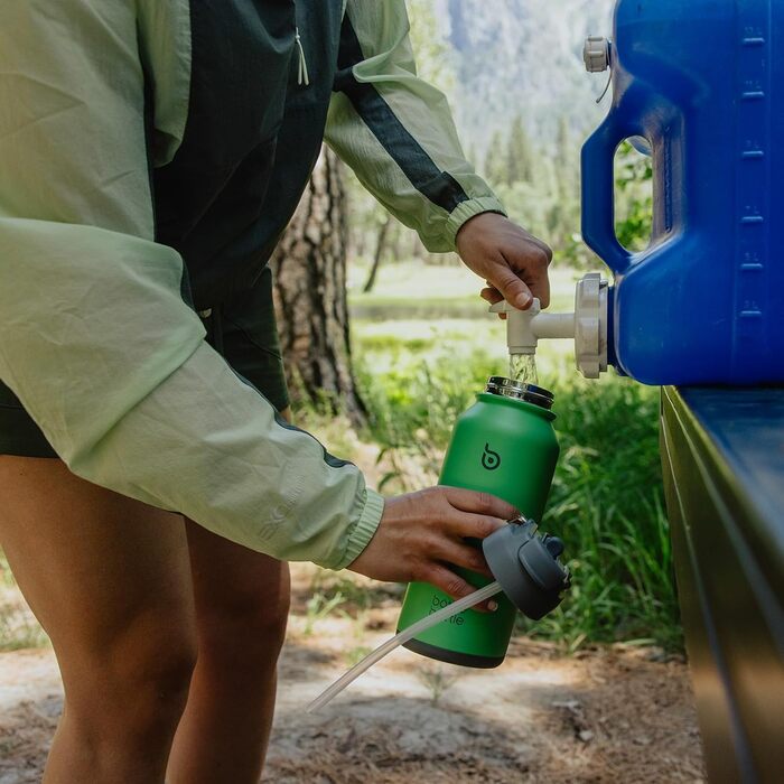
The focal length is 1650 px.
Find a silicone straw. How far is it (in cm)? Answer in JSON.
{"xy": [400, 641], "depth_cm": 149.6}
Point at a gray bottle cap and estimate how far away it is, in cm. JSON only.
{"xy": [528, 567], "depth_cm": 138.5}
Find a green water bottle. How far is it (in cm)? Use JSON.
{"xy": [507, 474], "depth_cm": 151.5}
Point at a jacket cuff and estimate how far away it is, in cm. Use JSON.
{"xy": [363, 528], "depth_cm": 141.6}
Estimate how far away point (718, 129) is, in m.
1.45
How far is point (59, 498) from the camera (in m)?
1.56
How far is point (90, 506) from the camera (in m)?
1.56
